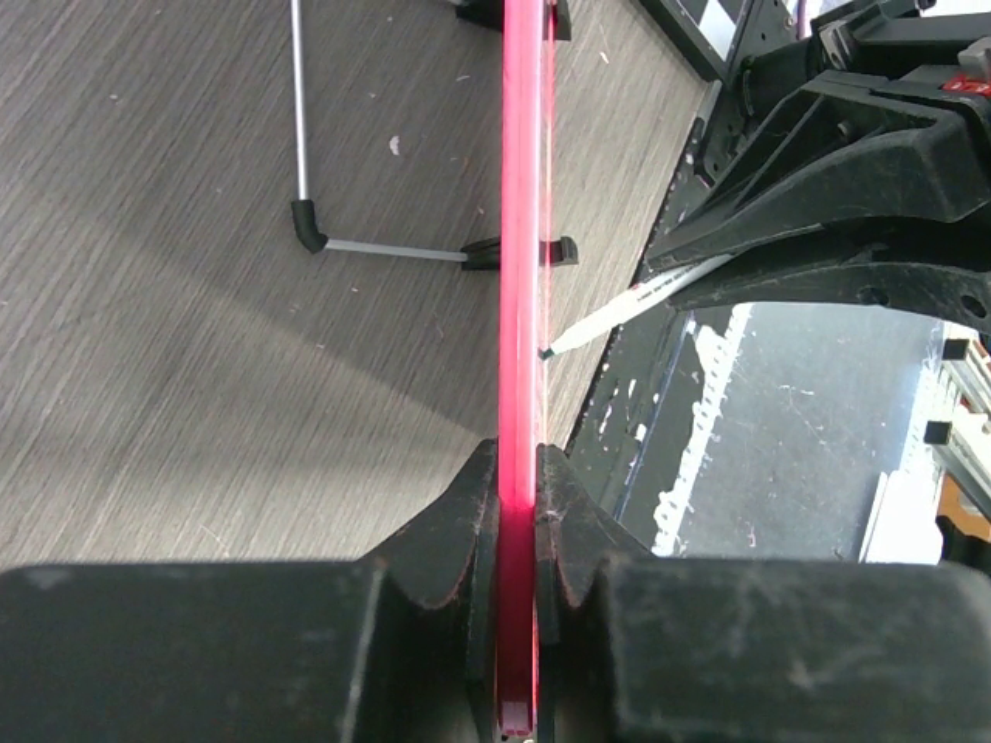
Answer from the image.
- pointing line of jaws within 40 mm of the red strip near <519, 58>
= no
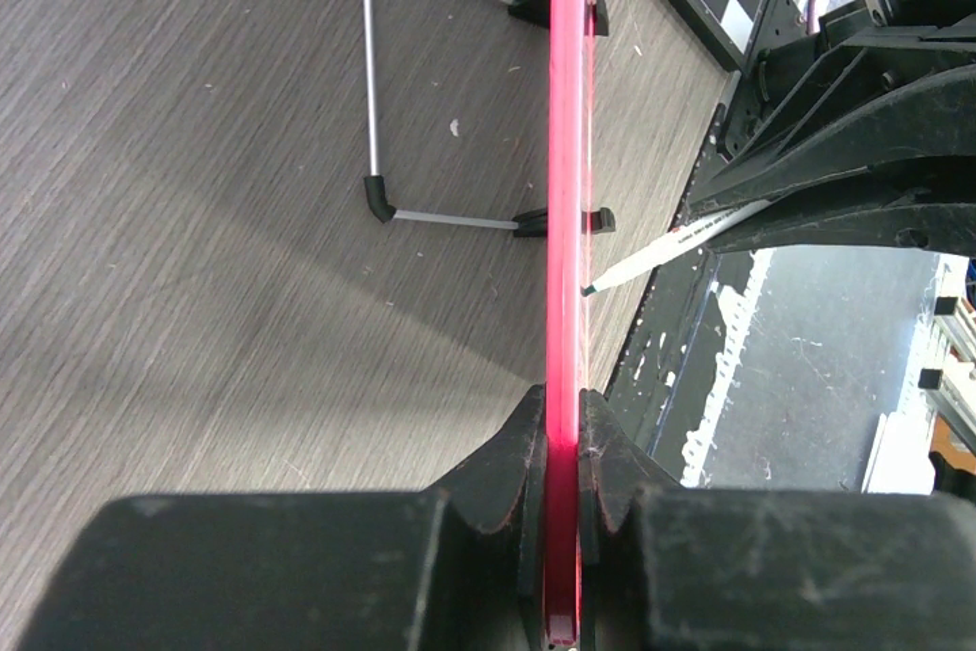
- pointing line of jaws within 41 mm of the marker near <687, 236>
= no
